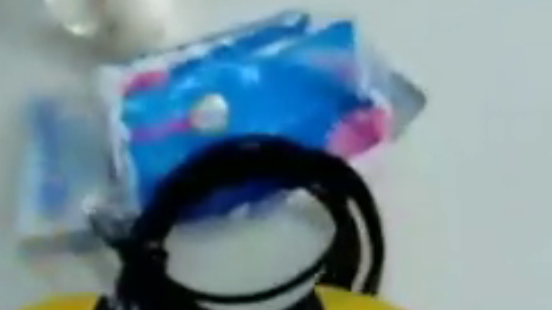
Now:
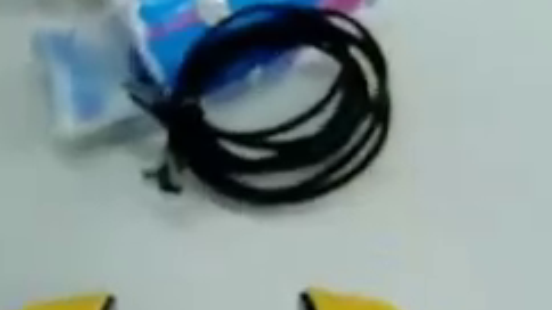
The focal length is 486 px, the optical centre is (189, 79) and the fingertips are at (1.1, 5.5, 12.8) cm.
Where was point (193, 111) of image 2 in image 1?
[155, 257]
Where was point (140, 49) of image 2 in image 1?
[114, 157]
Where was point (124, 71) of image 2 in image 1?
[100, 169]
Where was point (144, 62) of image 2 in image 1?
[118, 173]
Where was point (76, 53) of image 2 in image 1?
[56, 129]
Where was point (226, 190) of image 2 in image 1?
out of view
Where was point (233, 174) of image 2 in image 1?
out of view
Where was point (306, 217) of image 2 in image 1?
out of view
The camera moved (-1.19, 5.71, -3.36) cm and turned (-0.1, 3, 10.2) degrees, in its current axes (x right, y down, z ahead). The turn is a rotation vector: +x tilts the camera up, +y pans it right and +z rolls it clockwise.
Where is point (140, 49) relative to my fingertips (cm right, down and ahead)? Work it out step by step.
In image 1: (114, 157)
Lens distortion: small
With the camera's turn undone = (114, 157) rotated by (0.1, -3, -10.2) degrees = (103, 171)
Parallax in y = 171 - 49 = 122 px
Pixels from centre = 171 - 79 = 92 px
Depth = (focal length * move down - pixels from centre * move ahead) / parallax = (486 * 5.71 - 92 * (-3.36)) / 122 = (2775.06 - (-309.12)) / 122 = 3084.18 / 122 = 25.3 cm
Right of the camera = (x - centre x) * depth / focal length = (140 - 189) * 25.3 / 486 = -2.6 cm
Down from the camera = (y - centre y) * depth / focal length = (49 - 79) * 25.3 / 486 = -1.6 cm
From the fingertips = (right, down, depth) - fingertips = (-2.6, -1.6, 25.3) - (1.1, 5.5, 12.8) = (-3.7, -7.1, 12.5) cm
If I closed now, would that point be between the fingertips? no
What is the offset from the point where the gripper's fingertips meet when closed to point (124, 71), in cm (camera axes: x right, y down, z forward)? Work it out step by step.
In image 1: (100, 169)
Lens distortion: small
With the camera's turn undone = (100, 169) rotated by (0.1, -3, -10.2) degrees = (91, 186)
Parallax in y = 186 - 71 = 115 px
Pixels from centre = 186 - 79 = 107 px
Depth = (focal length * move down - pixels from centre * move ahead) / parallax = (486 * 5.71 - 107 * (-3.36)) / 115 = (2775.06 - (-359.52)) / 115 = 3134.58 / 115 = 27.3 cm
Right of the camera = (x - centre x) * depth / focal length = (124 - 189) * 27.3 / 486 = -3.7 cm
Down from the camera = (y - centre y) * depth / focal length = (71 - 79) * 27.3 / 486 = -0.4 cm
From the fingertips = (right, down, depth) - fingertips = (-3.7, -0.4, 27.3) - (1.1, 5.5, 12.8) = (-4.8, -5.9, 14.5) cm
If I closed now, would that point be between the fingertips? no
